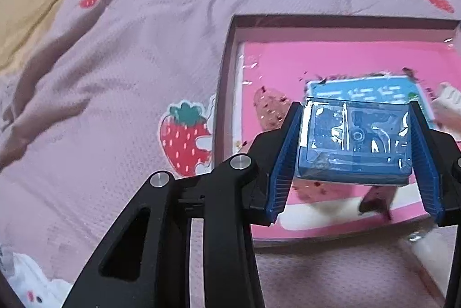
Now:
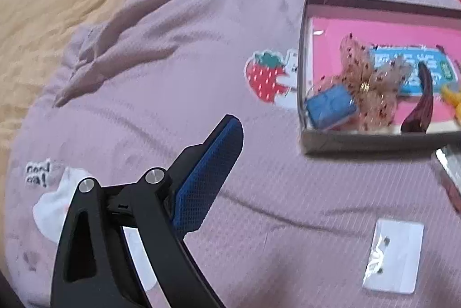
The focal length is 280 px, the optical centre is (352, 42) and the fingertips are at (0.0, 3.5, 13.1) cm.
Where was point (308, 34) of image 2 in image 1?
[236, 69]
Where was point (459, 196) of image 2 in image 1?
[435, 286]
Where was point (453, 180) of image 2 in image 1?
[427, 269]
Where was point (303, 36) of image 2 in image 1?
[227, 75]
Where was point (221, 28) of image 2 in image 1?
[133, 71]
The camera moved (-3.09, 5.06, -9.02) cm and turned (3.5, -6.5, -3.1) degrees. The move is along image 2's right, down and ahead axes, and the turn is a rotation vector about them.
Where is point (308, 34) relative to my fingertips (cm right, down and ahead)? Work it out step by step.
In image 1: (236, 69)
Lens distortion: small
Without the rotation = (236, 69) rotated by (-3.5, 6.5, 3.1) degrees = (269, 80)
Disparity in y = 80 − 34 = 46 px
Pixels from centre = 80 − 42 = 38 px
Depth = (focal length × move down − pixels from centre × move ahead) ÷ disparity = (280 × 5.06 − 38 × (-9.02)) ÷ 46 = (1416.8 − (-342.76)) ÷ 46 = 1759.56 ÷ 46 = 38.3 cm
Right of the camera ≈ -6.2 cm
Down from the camera ≈ -1.2 cm
From the fingertips = (right, down, depth) − fingertips = (-6.2, -1.2, 38.3) − (0.0, 3.5, 13.1) = (-6.2, -4.7, 25.2) cm
Would closing now pinch that exact spot? no
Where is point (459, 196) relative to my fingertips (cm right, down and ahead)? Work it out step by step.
In image 1: (435, 286)
Lens distortion: too large to triangulate
Estimated depth ≈ 21.3 cm
Right of the camera ≈ 9.7 cm
Down from the camera ≈ 13.9 cm
From the fingertips = (right, down, depth) − fingertips = (9.7, 13.9, 21.3) − (0.0, 3.5, 13.1) = (9.7, 10.4, 8.2) cm
Would closing now pinch that exact spot? no
